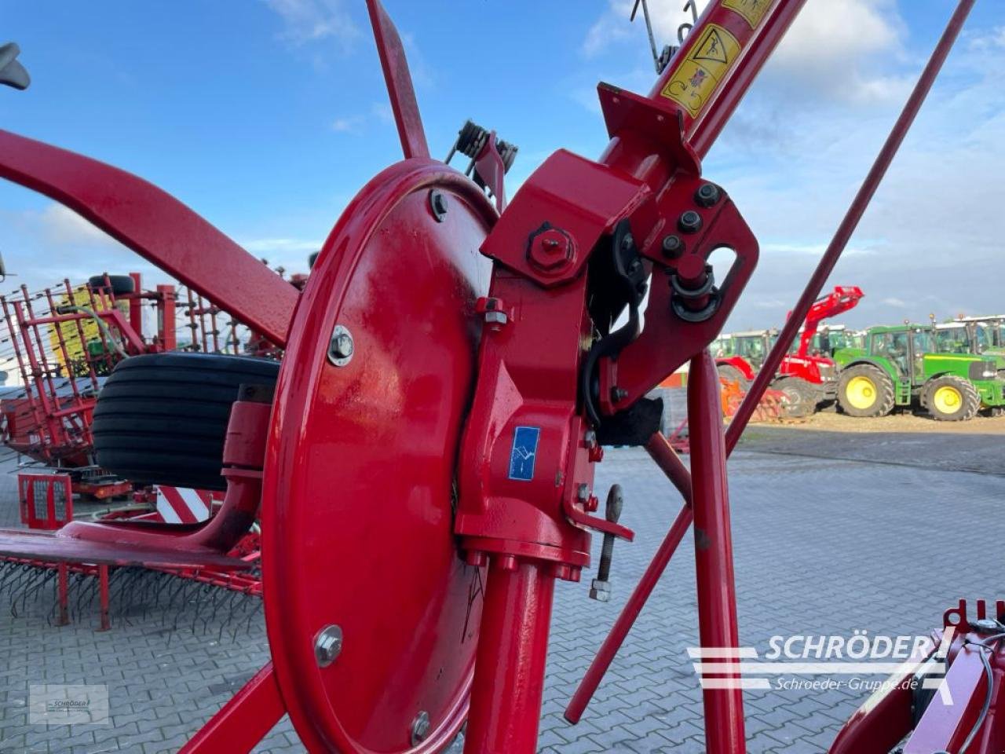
Give me the range from the camera to pixel (688, 287). Answer in metres.

~1.44 metres

whats closer to the camera pixel (113, 203) or the black tire seen at (172, 415)

pixel (113, 203)

Estimate how far from the lens pixel (702, 99) is. Answer in metres.

~1.54 metres

I want to know how far pixel (334, 265) is from the camera. Answer in metres.

~1.22 metres

